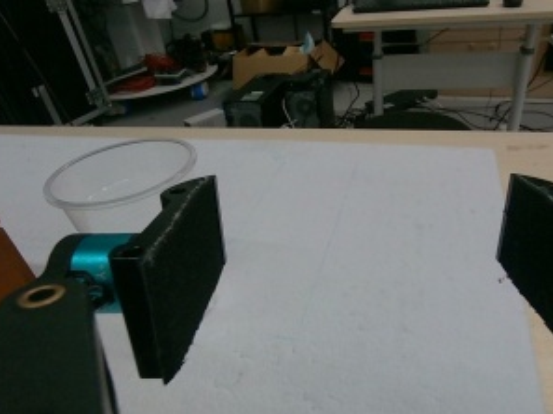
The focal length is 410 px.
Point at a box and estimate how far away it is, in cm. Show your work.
Location: (259, 60)
Edge pixels: (234, 69), (335, 51)
Size in the image = √((335 − 234)² + (69 − 51)²) = 103 px
True size ≈ 67.8 cm
Depth = focal length × true size ÷ size in the image = 410 × 67.8 ÷ 103 = 269.9 cm
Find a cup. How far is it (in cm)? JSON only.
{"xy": [107, 187], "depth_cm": 21.9}
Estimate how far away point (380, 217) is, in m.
0.311
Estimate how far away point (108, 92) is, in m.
2.469
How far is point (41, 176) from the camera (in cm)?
41.7
